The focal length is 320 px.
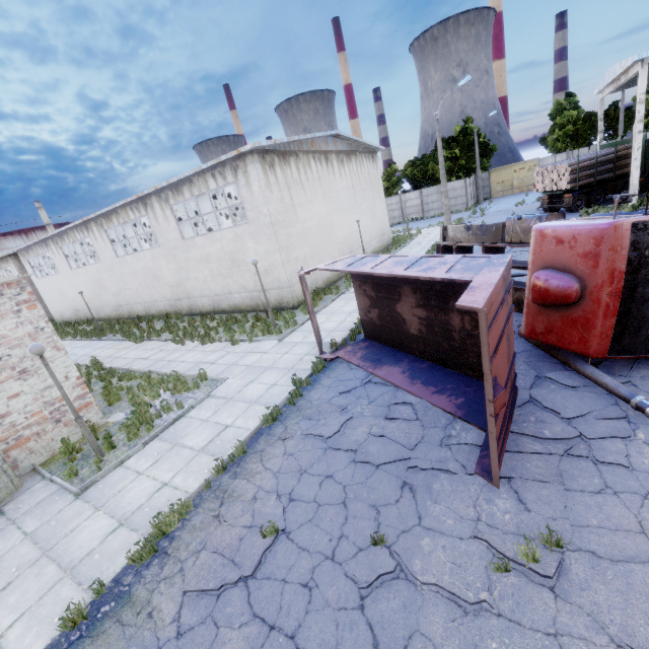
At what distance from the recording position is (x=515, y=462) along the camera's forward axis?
5547 millimetres

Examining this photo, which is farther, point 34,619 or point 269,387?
point 269,387

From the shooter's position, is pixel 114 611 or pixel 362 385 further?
pixel 362 385

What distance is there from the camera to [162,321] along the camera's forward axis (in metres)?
23.1

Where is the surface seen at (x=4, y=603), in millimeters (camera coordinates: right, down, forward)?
(-5376, 4695, 5453)

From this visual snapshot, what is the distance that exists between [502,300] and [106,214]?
25.8 metres

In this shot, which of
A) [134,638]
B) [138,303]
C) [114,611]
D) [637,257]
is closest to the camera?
[134,638]

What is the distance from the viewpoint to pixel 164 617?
15.2 feet

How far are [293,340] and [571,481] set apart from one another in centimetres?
1010

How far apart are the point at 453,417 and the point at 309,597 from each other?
4.30m

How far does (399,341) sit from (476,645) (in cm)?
711

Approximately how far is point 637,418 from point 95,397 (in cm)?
1649

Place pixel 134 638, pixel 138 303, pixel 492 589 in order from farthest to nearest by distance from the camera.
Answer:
pixel 138 303
pixel 134 638
pixel 492 589

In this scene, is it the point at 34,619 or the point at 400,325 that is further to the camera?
the point at 400,325

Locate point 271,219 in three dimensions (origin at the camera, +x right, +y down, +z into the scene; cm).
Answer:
(-264, -521, 1611)

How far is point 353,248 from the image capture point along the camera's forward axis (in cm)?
2356

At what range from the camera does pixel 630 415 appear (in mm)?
5934

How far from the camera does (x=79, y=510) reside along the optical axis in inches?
280

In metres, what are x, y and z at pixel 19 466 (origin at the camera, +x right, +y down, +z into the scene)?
(-8.40, 3.93, 8.95)

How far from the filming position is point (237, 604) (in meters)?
4.56

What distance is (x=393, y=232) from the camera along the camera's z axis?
120 feet

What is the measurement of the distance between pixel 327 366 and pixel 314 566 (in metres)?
6.23

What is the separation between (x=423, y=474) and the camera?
18.9 ft
